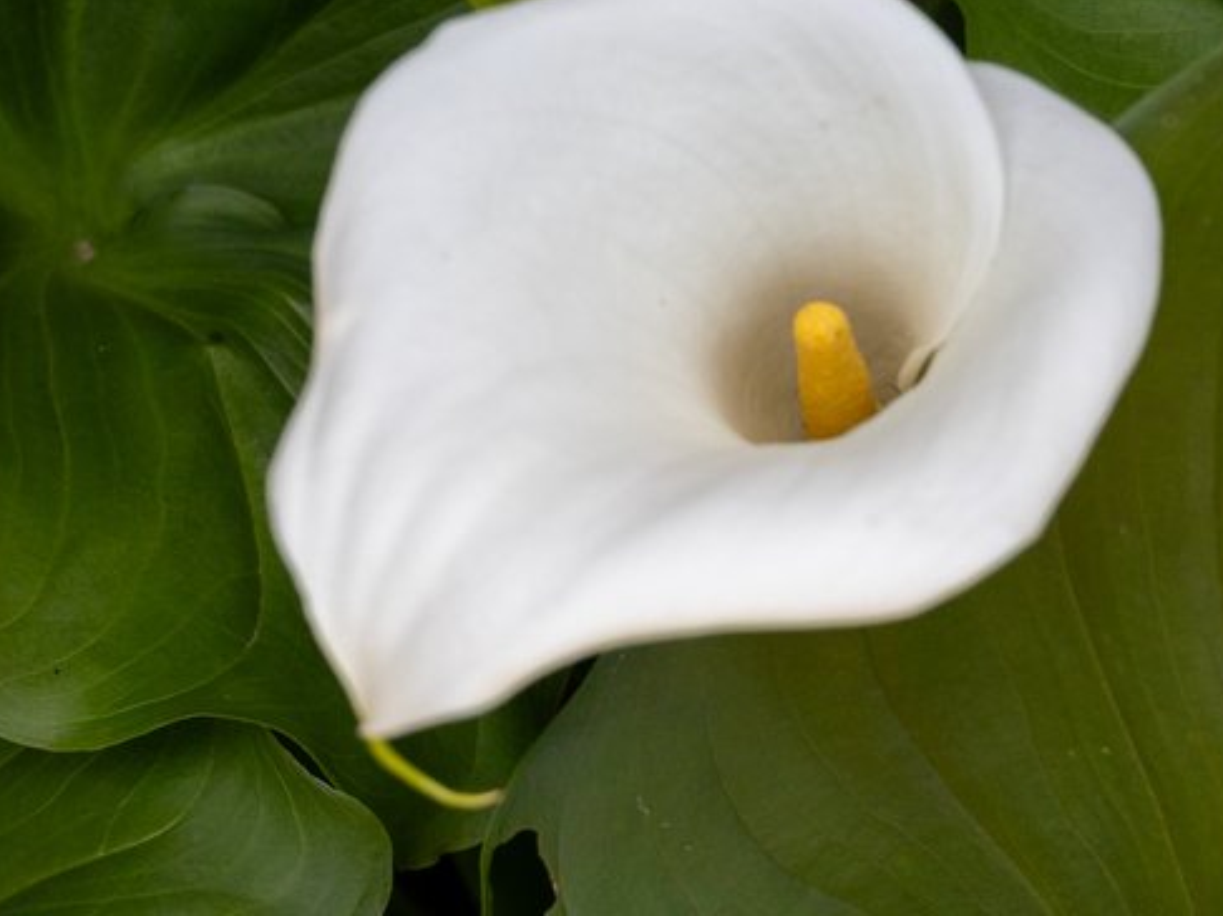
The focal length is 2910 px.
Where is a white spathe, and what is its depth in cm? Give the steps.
Position in the image: (663, 328)
Opposite edges: (278, 509), (1116, 139)
Apparent size = sqrt((1116 - 278)^2 + (509 - 139)^2) = 916 px
True size: about 12.0 cm
Depth = focal length * true size / apparent size = 2910 * 12.0 / 916 = 38.1 cm
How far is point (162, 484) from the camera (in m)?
0.548
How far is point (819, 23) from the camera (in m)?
0.396
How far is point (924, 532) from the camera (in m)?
0.350
